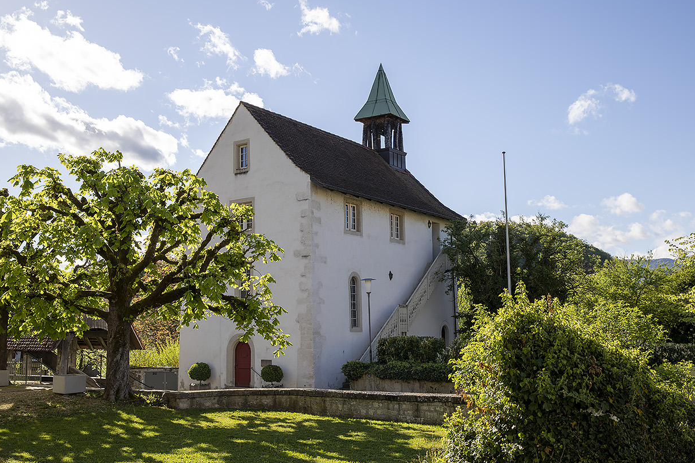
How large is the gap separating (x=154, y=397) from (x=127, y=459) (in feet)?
22.9

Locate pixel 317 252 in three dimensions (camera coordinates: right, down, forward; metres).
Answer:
(-1.12, 0.77, 21.97)

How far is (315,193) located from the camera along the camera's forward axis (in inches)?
877

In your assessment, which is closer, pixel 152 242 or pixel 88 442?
pixel 88 442

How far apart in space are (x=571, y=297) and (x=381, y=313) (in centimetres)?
895

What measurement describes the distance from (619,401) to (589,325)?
92cm

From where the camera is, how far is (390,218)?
27044 millimetres

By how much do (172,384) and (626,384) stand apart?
23.3 metres

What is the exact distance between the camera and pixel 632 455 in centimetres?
597

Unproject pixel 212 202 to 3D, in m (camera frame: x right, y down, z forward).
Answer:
(-3.56, -0.76, 15.60)

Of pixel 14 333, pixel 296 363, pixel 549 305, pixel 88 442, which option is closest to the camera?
pixel 549 305

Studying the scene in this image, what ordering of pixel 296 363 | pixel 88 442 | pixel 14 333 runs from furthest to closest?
pixel 296 363 > pixel 14 333 > pixel 88 442

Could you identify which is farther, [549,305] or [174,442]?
[174,442]

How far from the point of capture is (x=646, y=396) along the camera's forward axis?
6.55 meters

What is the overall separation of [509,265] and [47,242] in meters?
19.3

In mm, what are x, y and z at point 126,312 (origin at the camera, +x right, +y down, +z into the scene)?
(-6015, 2208, 16044)

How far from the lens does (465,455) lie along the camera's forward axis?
6.35m

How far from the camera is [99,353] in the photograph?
4261 centimetres

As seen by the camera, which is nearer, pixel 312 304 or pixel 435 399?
pixel 435 399

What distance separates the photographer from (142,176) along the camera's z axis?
1548 cm

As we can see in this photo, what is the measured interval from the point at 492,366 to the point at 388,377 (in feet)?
47.1

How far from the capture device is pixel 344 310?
23.1 metres

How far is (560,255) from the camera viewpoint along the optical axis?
95.1 ft
